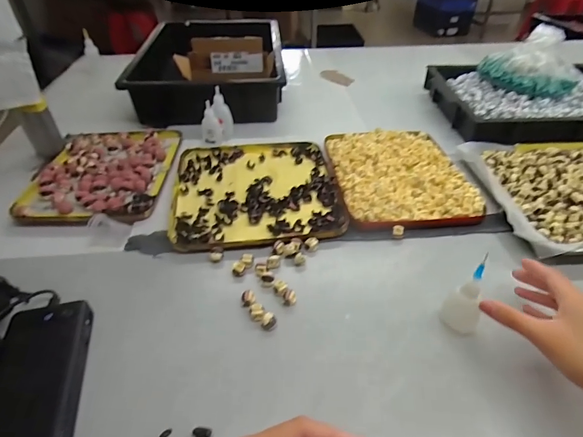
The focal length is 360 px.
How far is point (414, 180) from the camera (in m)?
0.57
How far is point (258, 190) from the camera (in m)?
0.55
